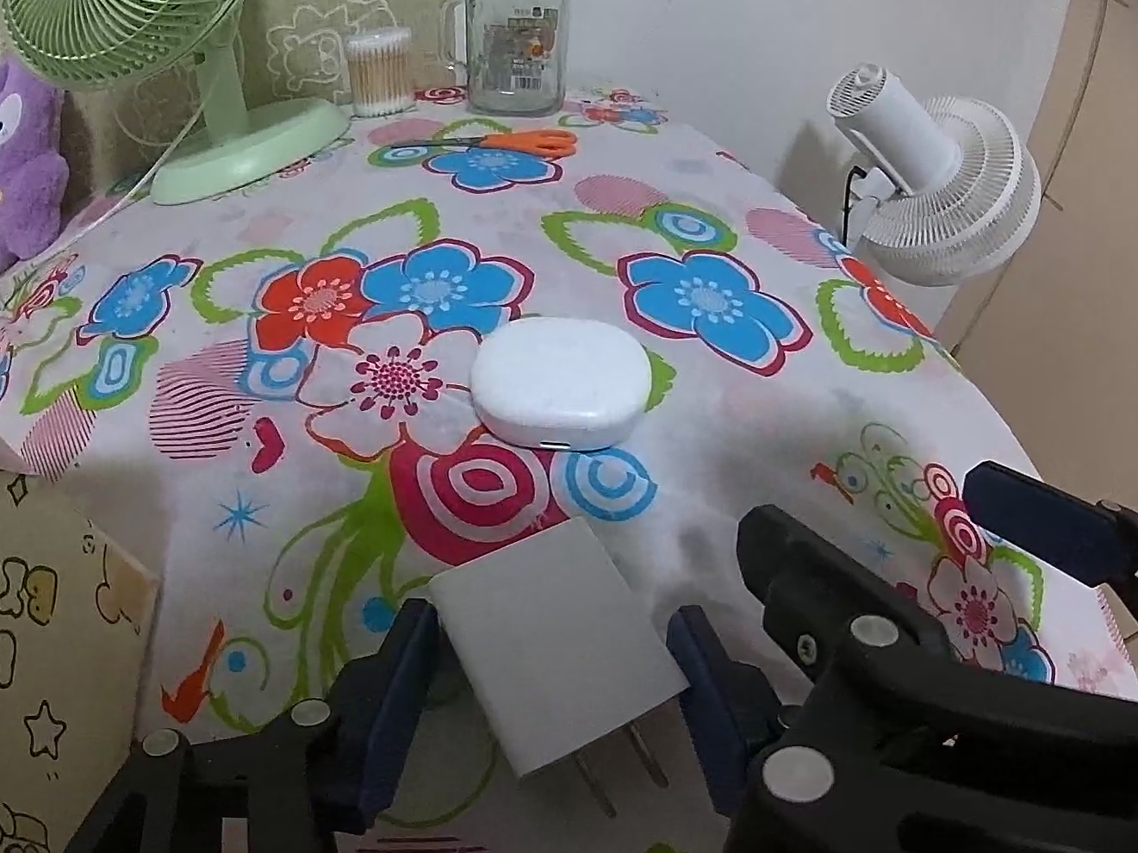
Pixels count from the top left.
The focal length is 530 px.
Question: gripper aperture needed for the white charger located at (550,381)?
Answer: 5.3 cm

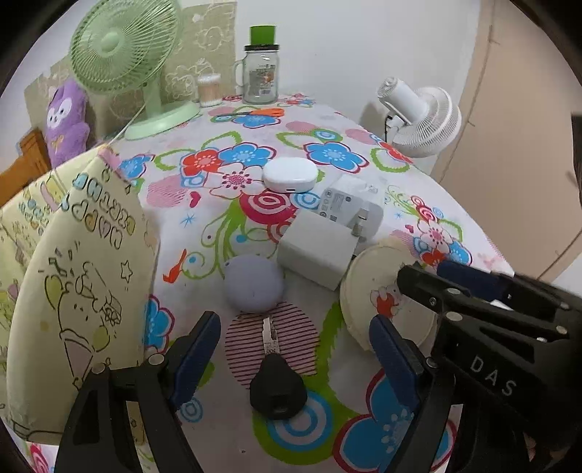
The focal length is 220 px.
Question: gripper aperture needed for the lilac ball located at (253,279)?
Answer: 3.9 cm

